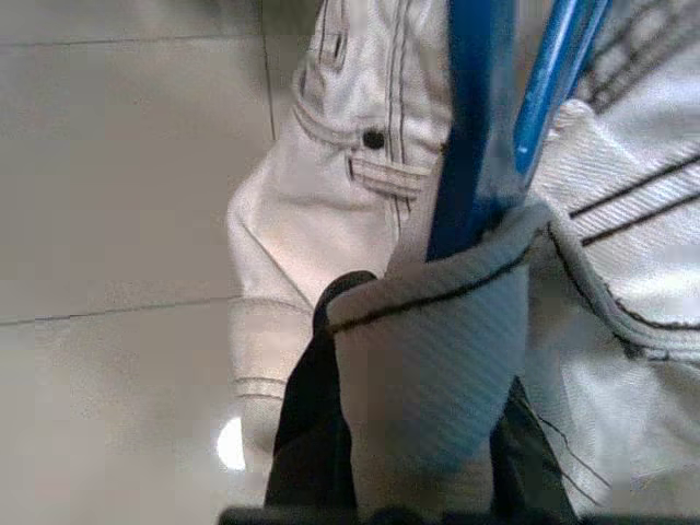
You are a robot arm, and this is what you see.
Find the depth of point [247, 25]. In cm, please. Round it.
93
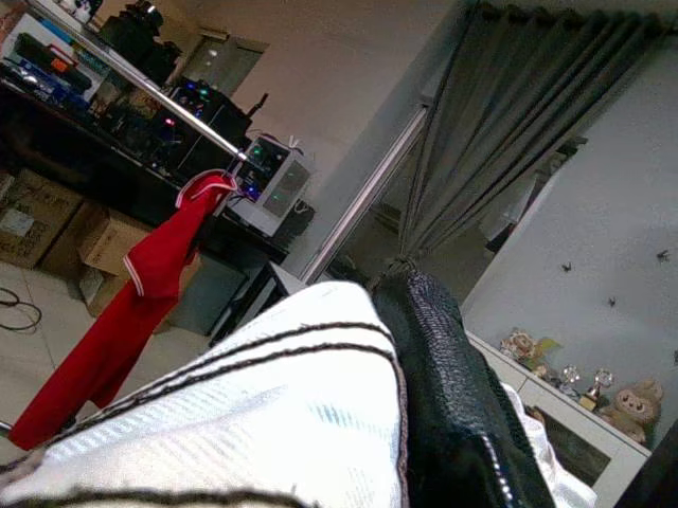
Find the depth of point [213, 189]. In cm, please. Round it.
93
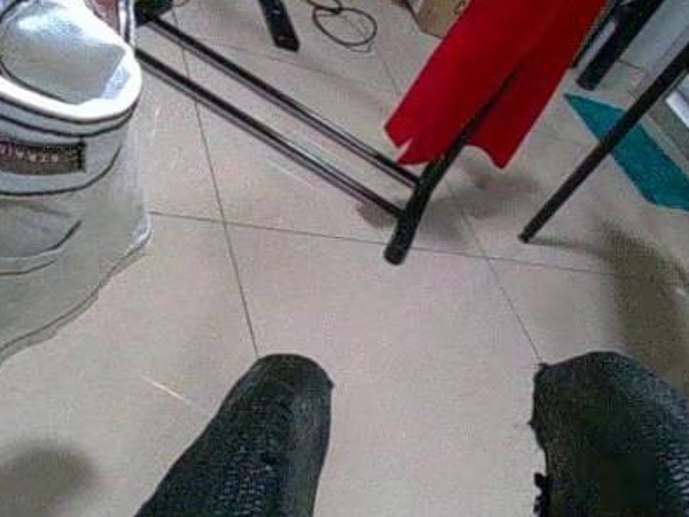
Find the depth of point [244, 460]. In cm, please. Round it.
7
